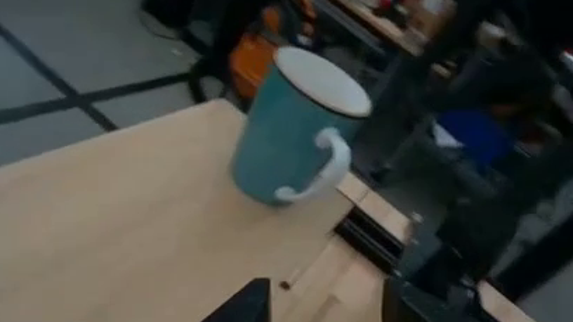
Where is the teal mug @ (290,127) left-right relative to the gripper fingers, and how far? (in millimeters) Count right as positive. -13
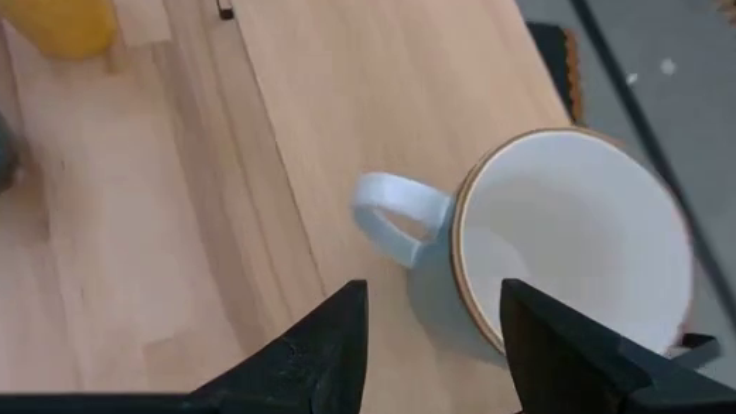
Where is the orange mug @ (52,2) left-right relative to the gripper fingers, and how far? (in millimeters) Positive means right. -270
